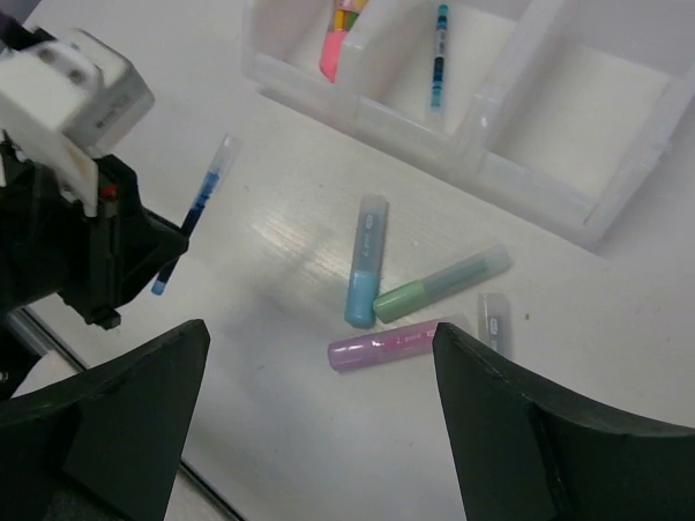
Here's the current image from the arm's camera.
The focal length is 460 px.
> From the fingertips, how far forward (along the gripper axis) is the white translucent tray at 570,92?
around 29.9 cm
> From the fingertips, how far forward (along the gripper axis) is the blue marker at 373,210?
around 22.4 cm
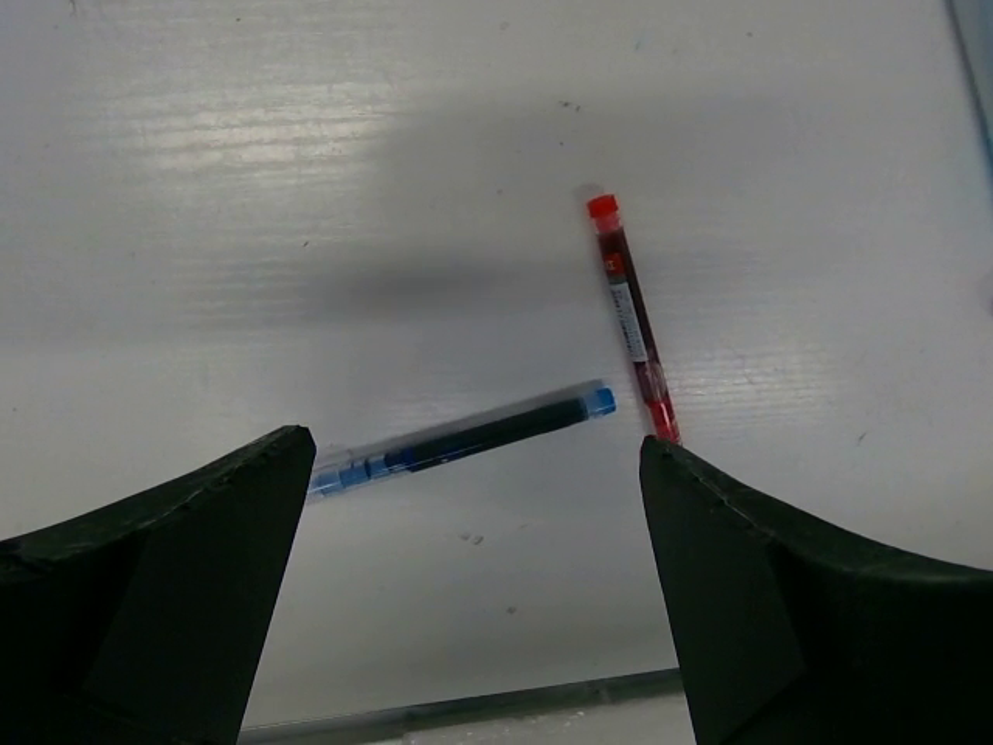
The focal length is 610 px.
> From the fingertips, how far forward (along the gripper axis) is the thin red pen at 618,264?
around 7.8 cm
> From the fingertips, how far forward (along the gripper axis) is the blue marker at 339,472?
around 3.2 cm
